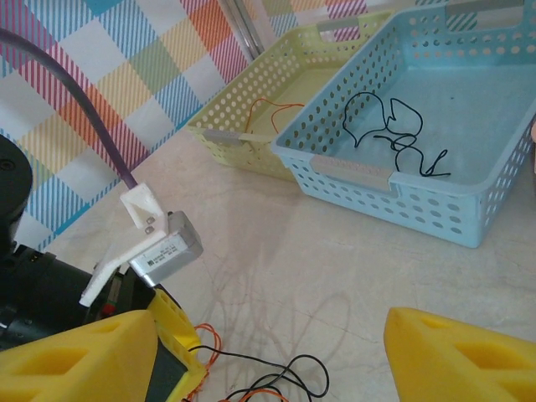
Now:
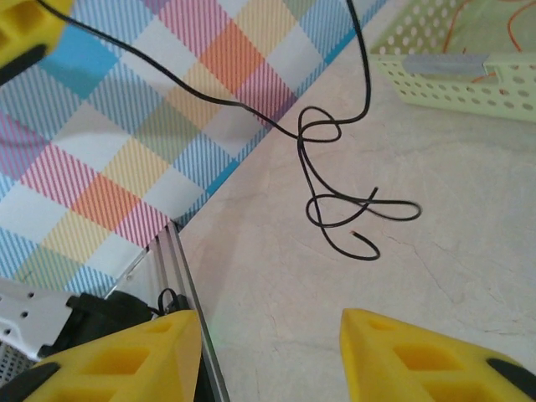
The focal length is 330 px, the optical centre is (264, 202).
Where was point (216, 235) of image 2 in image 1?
hidden
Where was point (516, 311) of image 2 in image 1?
[248, 289]
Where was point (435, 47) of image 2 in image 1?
[239, 127]
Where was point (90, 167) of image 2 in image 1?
out of view
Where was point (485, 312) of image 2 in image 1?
[233, 293]
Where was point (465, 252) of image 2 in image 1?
[230, 258]
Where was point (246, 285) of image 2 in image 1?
hidden
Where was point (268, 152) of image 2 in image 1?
[117, 197]
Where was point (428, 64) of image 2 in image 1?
[214, 135]
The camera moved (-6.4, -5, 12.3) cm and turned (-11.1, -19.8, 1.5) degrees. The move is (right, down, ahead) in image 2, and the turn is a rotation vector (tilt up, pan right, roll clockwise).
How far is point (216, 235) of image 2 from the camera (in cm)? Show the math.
In image 1: hidden, so can't triangulate
Depth ≈ 51.8 cm
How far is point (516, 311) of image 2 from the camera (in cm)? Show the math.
In image 1: (248, 289)
Lens distortion: small
Without the rotation = (248, 289) rotated by (11.1, 19.8, -1.5) degrees = (366, 224)
Shift in x = 366 - 516 = -150 px
Pixels from centre = 366 - 264 = 102 px
Depth = (focal length * move right - pixels from centre * move ahead) / shift = (330 * (-6.4) - 102 * 12.3) / (-150) = (-2112 - 1254.6) / (-150) = -3366.6 / (-150) = 22.4 cm
